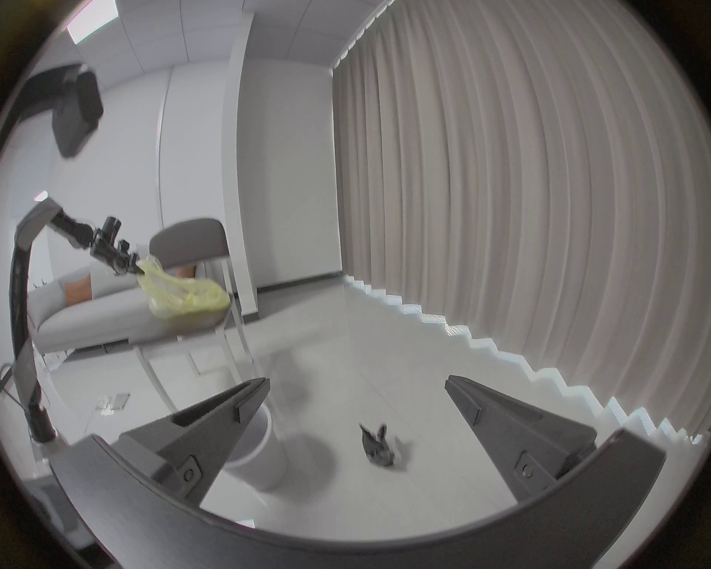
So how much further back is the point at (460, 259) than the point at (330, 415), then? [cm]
35.8cm
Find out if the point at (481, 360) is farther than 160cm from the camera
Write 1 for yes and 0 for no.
0
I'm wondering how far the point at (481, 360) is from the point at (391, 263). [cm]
102.2cm
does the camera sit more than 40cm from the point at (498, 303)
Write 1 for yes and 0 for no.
1
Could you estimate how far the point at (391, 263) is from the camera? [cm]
162.4cm
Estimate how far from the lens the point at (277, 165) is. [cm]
182.5cm
